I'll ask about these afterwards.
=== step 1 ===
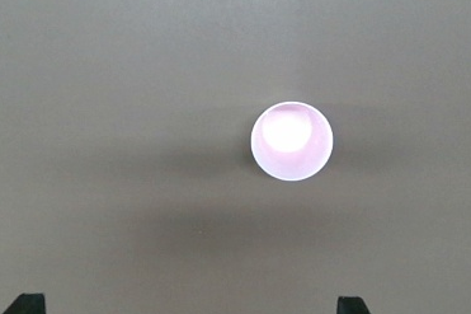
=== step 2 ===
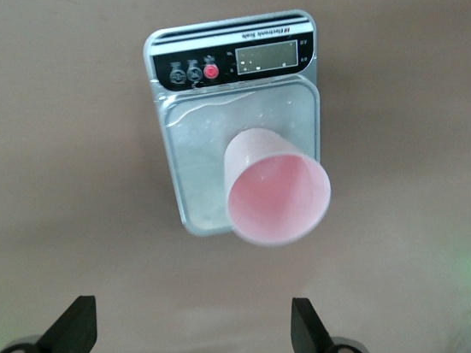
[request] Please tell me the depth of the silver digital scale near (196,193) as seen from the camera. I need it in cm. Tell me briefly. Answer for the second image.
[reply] It's roughly 33 cm from the lens.
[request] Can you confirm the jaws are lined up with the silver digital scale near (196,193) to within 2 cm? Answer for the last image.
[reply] no
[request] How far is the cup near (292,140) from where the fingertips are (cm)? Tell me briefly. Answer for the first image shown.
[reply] The fingertips are 39 cm from the cup near (292,140).
